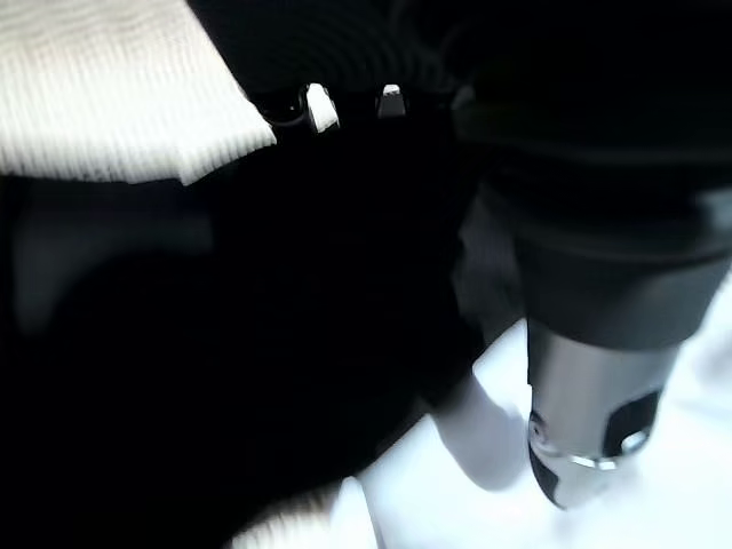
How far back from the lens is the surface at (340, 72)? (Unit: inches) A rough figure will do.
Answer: I'd estimate 3 inches.
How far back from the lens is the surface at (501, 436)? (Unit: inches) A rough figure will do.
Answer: I'd estimate 5 inches.
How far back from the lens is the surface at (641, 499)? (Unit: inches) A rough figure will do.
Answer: I'd estimate 4 inches.
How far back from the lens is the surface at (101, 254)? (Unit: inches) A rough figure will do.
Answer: I'd estimate 6 inches.
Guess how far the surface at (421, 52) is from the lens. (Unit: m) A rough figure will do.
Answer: That's 0.06 metres.
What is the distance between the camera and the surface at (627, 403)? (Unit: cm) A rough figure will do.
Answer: That's 6 centimetres.
